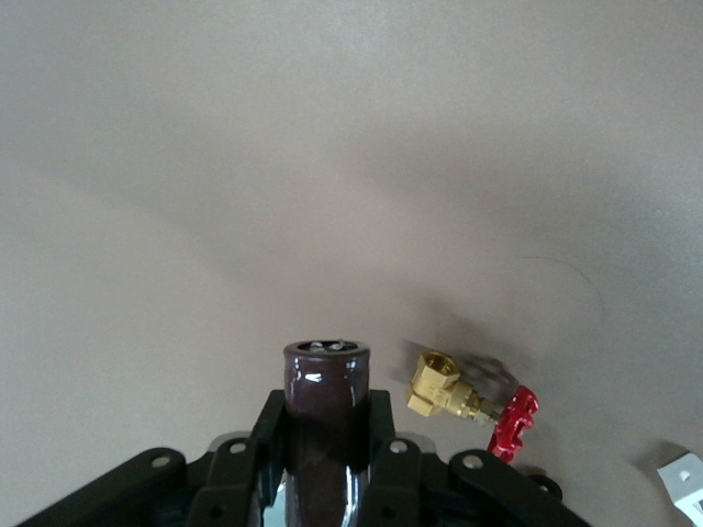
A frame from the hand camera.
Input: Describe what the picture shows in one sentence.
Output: A black gripper holds a dark brown cylindrical capacitor above a plain pale surface, with a brass valve with a red handle nearby and a white object partly visible at the right edge.
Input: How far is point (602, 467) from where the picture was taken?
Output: 28.3 cm.
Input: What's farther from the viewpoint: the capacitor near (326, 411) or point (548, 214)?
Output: Point (548, 214).
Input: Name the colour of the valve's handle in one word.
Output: Red
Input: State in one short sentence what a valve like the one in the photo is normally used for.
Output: It is used to control or shut off the flow of a fluid through a pipe.
